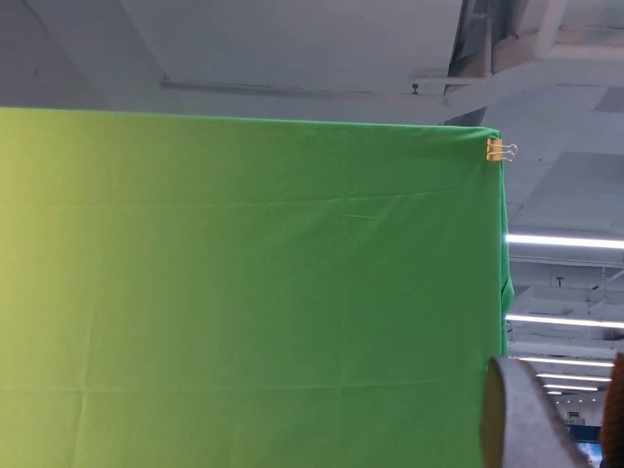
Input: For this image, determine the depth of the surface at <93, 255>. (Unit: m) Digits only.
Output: 0.794
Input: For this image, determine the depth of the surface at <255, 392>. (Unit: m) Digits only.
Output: 0.731
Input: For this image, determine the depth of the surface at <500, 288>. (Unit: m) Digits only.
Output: 0.735
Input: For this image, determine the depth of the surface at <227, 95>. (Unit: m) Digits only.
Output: 3.263
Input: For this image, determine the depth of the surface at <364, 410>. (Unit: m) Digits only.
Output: 0.713
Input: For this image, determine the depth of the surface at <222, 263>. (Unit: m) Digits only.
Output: 0.777
